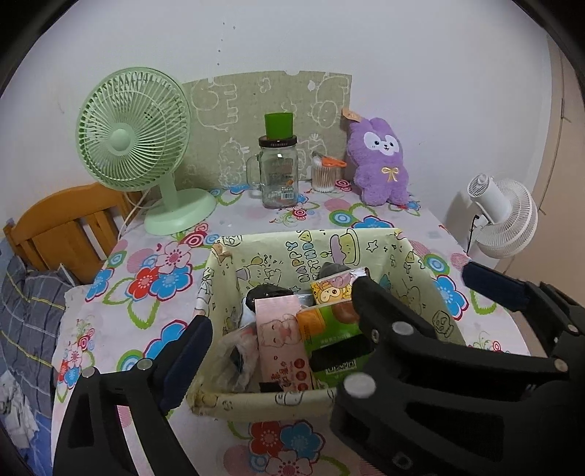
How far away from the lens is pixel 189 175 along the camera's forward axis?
1.667 feet

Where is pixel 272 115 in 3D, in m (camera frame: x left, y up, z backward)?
(0.040, 0.251, -0.345)

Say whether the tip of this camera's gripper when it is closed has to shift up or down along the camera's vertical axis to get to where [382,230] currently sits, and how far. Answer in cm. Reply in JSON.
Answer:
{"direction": "up", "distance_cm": 6.1}

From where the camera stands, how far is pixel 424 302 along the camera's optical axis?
17.3 centimetres

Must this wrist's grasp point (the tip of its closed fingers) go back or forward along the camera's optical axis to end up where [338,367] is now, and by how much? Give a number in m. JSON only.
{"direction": "forward", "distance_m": 0.022}

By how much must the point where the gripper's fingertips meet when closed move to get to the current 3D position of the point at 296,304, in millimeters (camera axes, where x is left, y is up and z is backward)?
(-2, -8, -63)

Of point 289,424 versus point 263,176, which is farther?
point 263,176

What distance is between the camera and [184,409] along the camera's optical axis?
170mm

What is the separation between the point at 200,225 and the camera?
41.3cm

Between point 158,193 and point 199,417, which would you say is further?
point 158,193

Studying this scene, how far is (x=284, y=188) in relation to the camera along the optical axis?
0.420 meters

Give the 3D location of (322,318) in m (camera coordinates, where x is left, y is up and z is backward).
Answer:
(-0.020, -0.046, -0.162)

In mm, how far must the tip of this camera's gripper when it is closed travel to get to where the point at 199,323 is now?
56

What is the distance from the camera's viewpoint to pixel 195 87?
14.43 inches

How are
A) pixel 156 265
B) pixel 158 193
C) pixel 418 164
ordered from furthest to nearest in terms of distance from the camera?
pixel 418 164 > pixel 158 193 > pixel 156 265

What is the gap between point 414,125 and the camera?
1.587 feet

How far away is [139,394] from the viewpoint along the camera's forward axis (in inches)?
2.04

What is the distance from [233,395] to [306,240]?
15.5cm

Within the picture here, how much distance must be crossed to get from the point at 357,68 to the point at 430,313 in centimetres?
53.8

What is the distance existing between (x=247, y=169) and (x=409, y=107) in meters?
0.469

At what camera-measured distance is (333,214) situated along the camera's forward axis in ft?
1.418

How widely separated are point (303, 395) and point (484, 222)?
76.6 cm

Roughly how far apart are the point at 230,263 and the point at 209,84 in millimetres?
436

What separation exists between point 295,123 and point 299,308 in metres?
0.452

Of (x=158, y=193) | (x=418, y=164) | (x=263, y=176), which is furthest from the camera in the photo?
(x=418, y=164)

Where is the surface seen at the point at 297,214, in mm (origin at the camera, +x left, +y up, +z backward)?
(-4, 80, -434)

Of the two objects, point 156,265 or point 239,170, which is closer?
point 156,265
